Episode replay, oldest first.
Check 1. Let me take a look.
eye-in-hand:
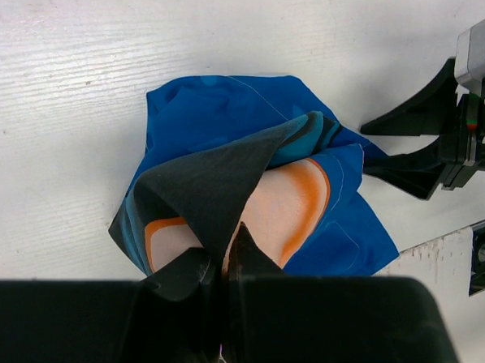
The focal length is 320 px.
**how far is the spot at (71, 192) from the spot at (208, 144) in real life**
Around 4.9 inches, point to point.

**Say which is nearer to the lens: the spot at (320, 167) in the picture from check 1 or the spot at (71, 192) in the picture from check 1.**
I'd say the spot at (320, 167) in the picture from check 1.

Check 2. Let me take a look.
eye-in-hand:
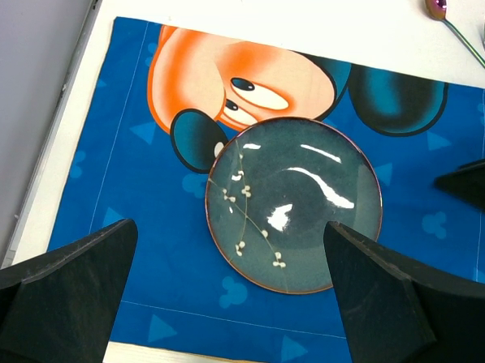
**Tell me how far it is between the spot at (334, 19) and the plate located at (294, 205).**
It comes to 11.3 inches.

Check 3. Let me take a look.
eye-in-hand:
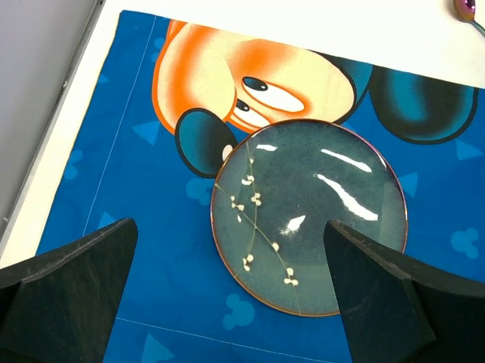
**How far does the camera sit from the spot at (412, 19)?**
17.5 inches or so.

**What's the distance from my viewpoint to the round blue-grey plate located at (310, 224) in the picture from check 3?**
Estimated at 13.9 inches.

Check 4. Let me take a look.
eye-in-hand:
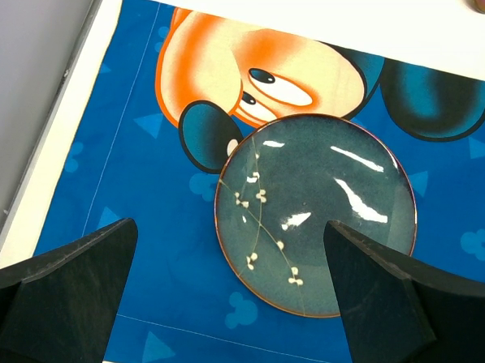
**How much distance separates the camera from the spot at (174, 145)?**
The depth is 14.2 inches.

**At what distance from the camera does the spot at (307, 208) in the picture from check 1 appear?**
Looks like 7.5 inches.

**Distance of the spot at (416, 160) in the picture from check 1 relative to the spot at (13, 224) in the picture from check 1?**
Straight line: 13.7 inches.

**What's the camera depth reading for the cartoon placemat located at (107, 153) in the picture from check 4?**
Roughly 14.0 inches from the viewpoint.

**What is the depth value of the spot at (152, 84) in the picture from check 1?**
The spot at (152, 84) in the picture from check 1 sits about 10.8 inches away.

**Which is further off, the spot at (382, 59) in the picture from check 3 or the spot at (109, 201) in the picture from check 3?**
I'd go with the spot at (382, 59) in the picture from check 3.

